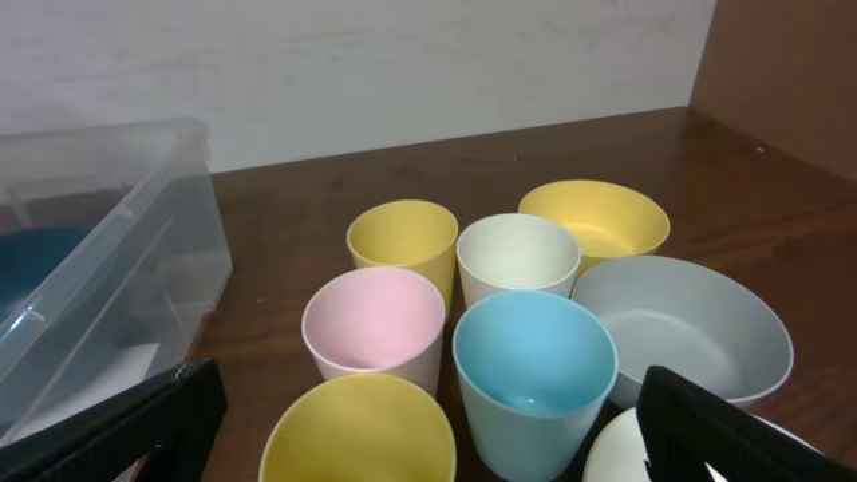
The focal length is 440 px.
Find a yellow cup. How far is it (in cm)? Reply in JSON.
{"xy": [364, 430], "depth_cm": 21.1}
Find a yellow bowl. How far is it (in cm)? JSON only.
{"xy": [403, 234], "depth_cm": 33.4}
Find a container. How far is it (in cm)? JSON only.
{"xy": [111, 285], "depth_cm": 23.6}
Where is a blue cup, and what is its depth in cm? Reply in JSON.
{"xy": [533, 348], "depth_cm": 25.1}
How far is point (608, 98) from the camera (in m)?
0.644
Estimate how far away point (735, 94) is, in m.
0.591
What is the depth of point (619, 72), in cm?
62.7
